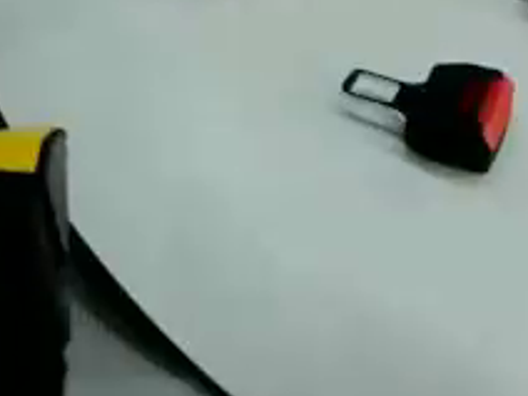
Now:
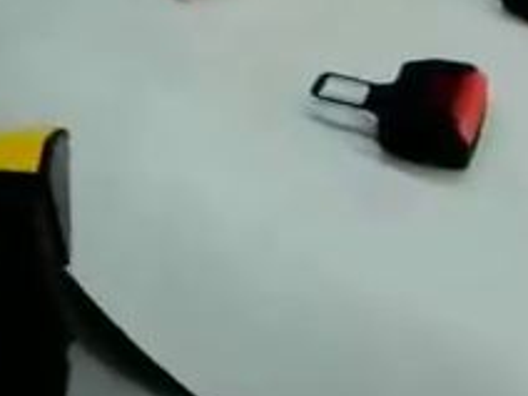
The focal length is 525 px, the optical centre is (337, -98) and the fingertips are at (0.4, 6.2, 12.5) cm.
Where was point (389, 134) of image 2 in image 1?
[416, 134]
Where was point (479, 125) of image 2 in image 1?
[503, 131]
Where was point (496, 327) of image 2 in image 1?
[505, 329]
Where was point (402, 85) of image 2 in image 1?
[431, 87]
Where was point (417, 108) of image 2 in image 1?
[445, 111]
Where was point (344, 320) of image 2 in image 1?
[360, 314]
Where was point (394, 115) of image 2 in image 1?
[422, 116]
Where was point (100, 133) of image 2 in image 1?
[131, 118]
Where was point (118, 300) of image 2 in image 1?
[140, 283]
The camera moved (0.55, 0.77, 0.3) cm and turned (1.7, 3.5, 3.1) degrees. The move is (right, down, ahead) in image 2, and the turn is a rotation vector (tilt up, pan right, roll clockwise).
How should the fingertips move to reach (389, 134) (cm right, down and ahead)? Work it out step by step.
Match in image 1: (416, 134)
Lens distortion: too large to triangulate
Depth by eye ≈ 22.6 cm
Right of the camera ≈ 2.4 cm
Down from the camera ≈ 10.7 cm
From the fingertips = (right, down, depth) - fingertips = (2.4, 10.7, 22.6) - (0.4, 6.2, 12.5) = (2.0, 4.5, 10.1) cm
Between the fingers? no
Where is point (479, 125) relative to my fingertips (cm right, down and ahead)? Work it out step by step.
Match in image 1: (503, 131)
Lens distortion: too large to triangulate
Depth by eye ≈ 22.2 cm
Right of the camera ≈ 6.6 cm
Down from the camera ≈ 10.4 cm
From the fingertips = (right, down, depth) - fingertips = (6.6, 10.4, 22.2) - (0.4, 6.2, 12.5) = (6.2, 4.2, 9.7) cm
Between the fingers? no
